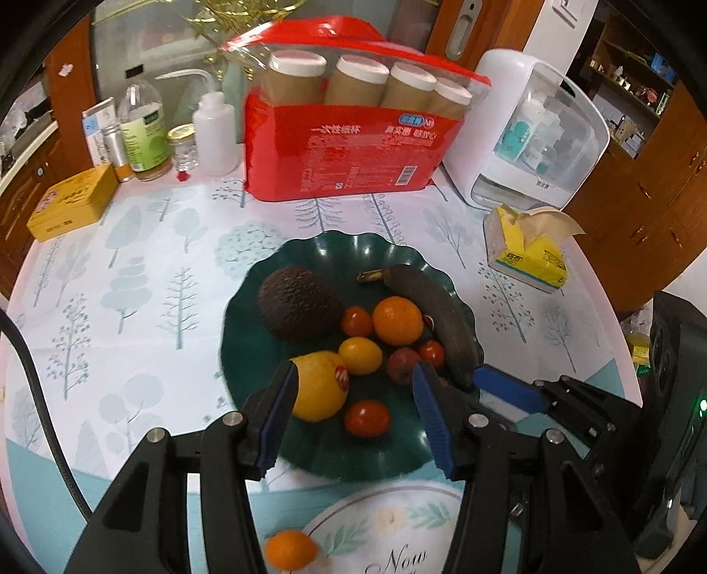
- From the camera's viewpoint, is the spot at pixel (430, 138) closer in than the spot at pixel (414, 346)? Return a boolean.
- False
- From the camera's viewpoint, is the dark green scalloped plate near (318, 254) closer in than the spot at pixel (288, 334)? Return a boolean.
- False
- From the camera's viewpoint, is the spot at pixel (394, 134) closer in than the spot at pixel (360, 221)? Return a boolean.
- True
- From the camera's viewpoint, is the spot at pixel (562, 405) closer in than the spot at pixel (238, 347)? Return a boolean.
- True
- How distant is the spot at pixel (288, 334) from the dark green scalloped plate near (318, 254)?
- Around 103 mm.
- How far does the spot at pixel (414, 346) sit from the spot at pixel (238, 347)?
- Around 156 mm.
